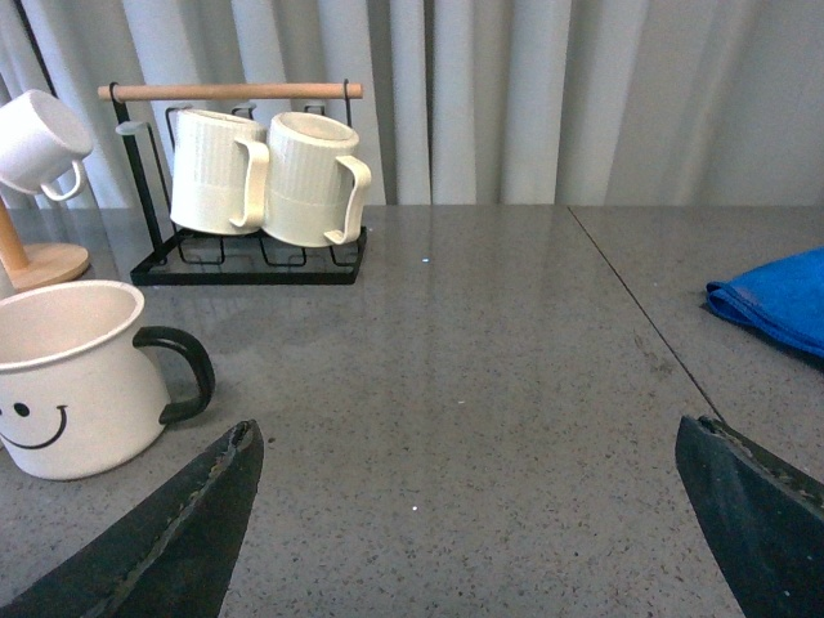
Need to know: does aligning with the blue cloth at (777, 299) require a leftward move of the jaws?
no
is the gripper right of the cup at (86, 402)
yes
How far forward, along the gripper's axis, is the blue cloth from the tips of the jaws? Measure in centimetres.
30.0cm
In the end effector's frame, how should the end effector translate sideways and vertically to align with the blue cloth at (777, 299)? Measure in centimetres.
right by 29.6cm and down by 13.2cm
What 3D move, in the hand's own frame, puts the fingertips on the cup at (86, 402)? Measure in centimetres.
left by 18.1cm, down by 10.5cm and forward by 13.3cm
